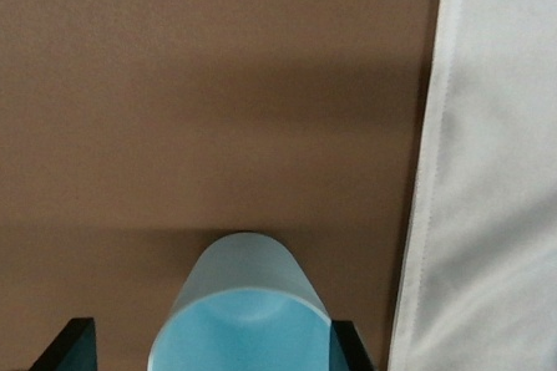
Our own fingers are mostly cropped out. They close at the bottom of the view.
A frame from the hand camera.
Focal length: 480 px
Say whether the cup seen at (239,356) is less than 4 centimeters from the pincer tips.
no
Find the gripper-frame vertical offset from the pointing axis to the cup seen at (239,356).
down: 3.9 centimeters
